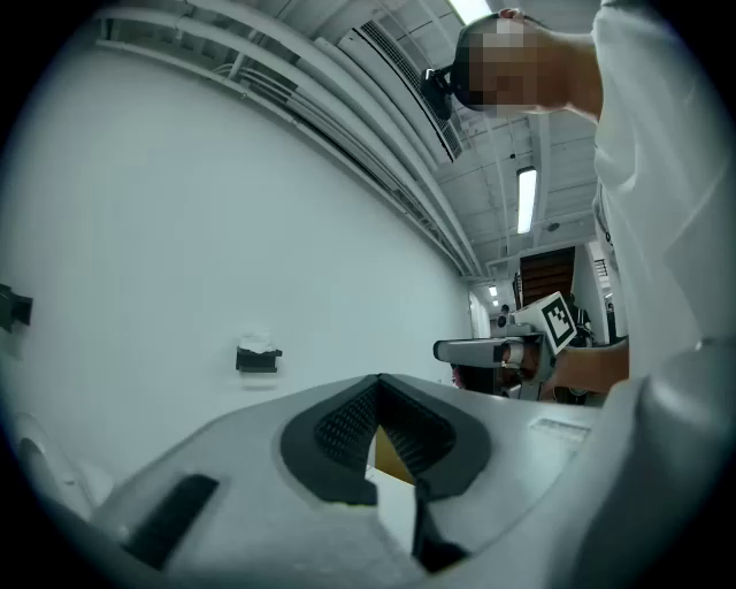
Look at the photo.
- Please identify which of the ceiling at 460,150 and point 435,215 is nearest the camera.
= ceiling at 460,150
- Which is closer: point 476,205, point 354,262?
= point 354,262
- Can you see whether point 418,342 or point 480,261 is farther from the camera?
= point 480,261
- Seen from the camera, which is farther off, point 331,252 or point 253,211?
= point 331,252
